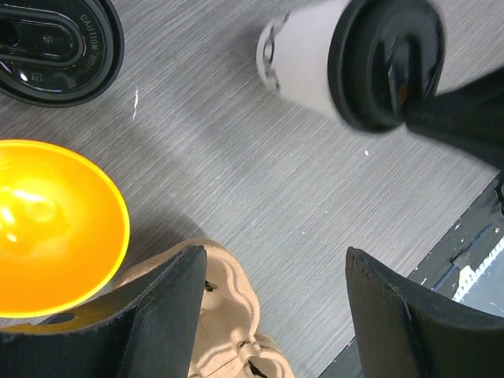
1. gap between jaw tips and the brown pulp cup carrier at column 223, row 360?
approximately 7.0 in
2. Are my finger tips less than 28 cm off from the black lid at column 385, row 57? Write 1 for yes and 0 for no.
1
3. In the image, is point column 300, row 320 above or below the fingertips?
below
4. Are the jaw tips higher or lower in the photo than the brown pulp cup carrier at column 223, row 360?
higher
